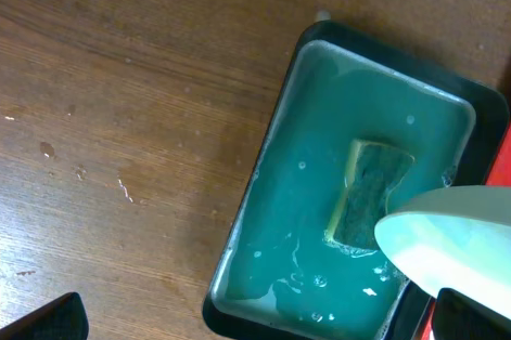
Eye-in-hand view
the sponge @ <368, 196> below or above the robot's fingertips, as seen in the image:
above
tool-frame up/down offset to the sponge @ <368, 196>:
0.073 metres down
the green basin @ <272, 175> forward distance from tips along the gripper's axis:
0.217 metres
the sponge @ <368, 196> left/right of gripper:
right
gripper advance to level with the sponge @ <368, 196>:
0.204 metres
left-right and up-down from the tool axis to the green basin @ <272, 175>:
0.009 metres right, 0.059 metres down
